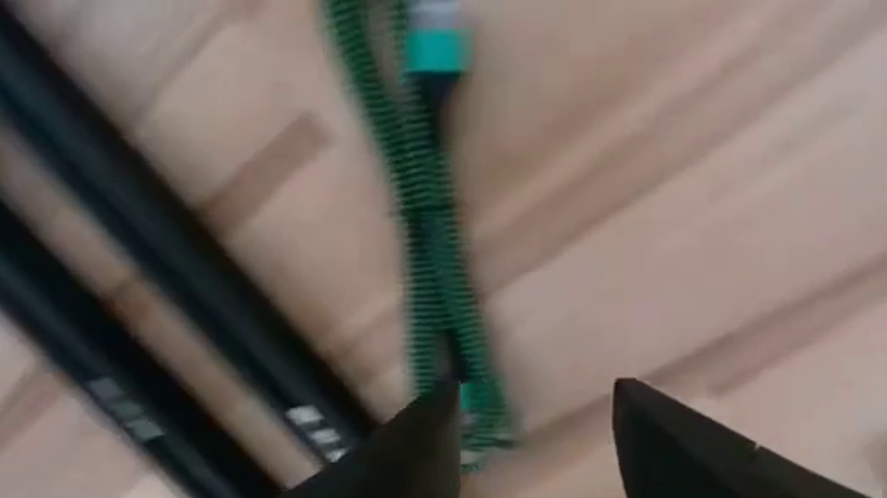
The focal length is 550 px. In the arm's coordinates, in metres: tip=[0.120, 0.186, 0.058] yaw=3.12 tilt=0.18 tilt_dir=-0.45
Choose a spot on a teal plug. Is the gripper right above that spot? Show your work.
Teal plug: at (437, 45)
Going straight down, the gripper lands at: (560, 313)
Gap right in the picture: about -0.032 m
Gap up in the picture: about 0.075 m
Picture right, in the arm's axes = (cos(yaw), sin(yaw)) = (cos(3.12), sin(3.12)) = (-1.000, 0.022)
Picture up, in the arm's axes = (-sin(yaw), cos(yaw)) = (-0.022, -1.000)
Move = gap right * picture right + gap up * picture up = -0.032 * (-1.000, 0.022) + 0.075 * (-0.022, -1.000) = (0.030, -0.076) m
Target = tip + move = (0.120, 0.186) + (0.030, -0.076) = (0.150, 0.110) m
Distance to move = sqrt(0.030^2 + (-0.076)^2) = 0.082 m
Lined up (within 0.02 m)? 0.082 >= 0.02, so no
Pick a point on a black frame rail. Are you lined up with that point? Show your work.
Black frame rail: at (187, 262)
Going straight down, the gripper lands at: (560, 313)
Gap right in the picture: about -0.113 m
Gap up in the picture: about 0.018 m
Picture right, in the arm's axes = (cos(yaw), sin(yaw)) = (cos(3.12), sin(3.12)) = (-1.000, 0.022)
Picture up, in the arm's axes = (-sin(yaw), cos(yaw)) = (-0.022, -1.000)
Move = gap right * picture right + gap up * picture up = -0.113 * (-1.000, 0.022) + 0.018 * (-0.022, -1.000) = (0.113, -0.020) m
Target = tip + move = (0.120, 0.186) + (0.113, -0.020) = (0.233, 0.166) m
Distance to move = sqrt(0.113^2 + (-0.020)^2) = 0.115 m
Lined up (within 0.02 m)? 0.115 >= 0.02, so no
